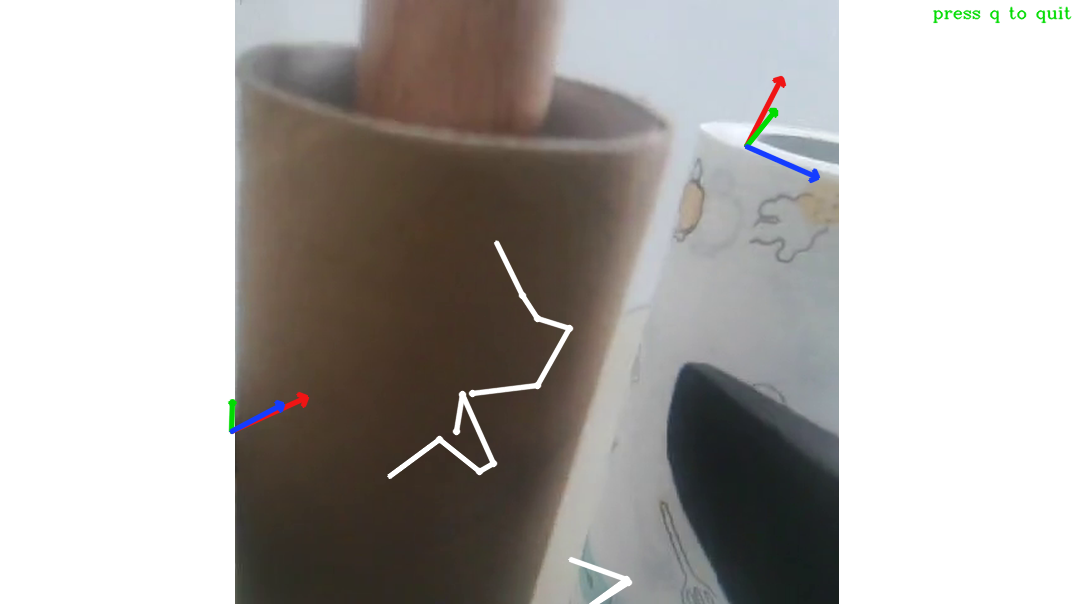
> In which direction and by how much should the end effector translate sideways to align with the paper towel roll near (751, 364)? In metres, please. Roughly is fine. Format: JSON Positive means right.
{"right_m": 0.08}
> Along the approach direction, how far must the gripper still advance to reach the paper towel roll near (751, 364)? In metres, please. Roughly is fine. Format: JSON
{"estimate_m": 0.05}
